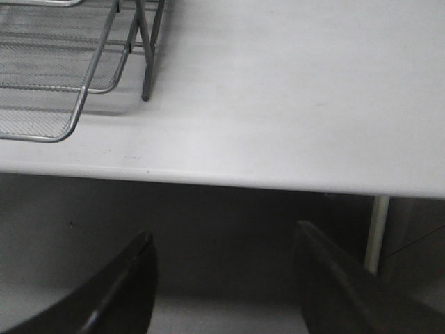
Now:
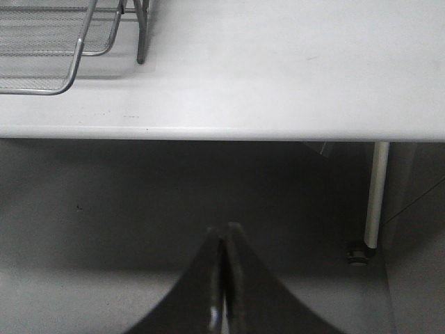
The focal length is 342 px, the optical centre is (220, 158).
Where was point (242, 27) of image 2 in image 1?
[251, 67]
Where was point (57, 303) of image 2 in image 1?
hidden
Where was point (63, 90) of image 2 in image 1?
[62, 138]
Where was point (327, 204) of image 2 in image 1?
[326, 233]
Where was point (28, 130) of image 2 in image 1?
[25, 166]
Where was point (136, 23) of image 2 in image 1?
[143, 57]
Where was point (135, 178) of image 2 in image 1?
[131, 196]
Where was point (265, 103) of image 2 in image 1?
[271, 150]
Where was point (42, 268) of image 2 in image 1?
[31, 285]
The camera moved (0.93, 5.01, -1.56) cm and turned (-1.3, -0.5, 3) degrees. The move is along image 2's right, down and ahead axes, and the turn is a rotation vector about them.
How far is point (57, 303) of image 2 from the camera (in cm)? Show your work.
Same point in image 1: hidden, so can't triangulate
Depth by eye ≈ 105.7 cm
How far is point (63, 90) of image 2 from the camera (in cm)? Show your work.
Same point in image 1: (62, 138)
Lens distortion: small
Corrected for the turn = (62, 138) rotated by (1.3, 0.5, -3) degrees = (64, 139)
Shift in y = 139 - 90 = 49 px
Pixels from centre = 139 - 158 = -19 px
Depth = (focal length × move down - pixels from centre × move ahead) / shift = (342 × 5.01 - (-19) × (-1.56)) / 49 = (1713.42 - 29.64) / 49 = 1683.78 / 49 = 34.4 cm
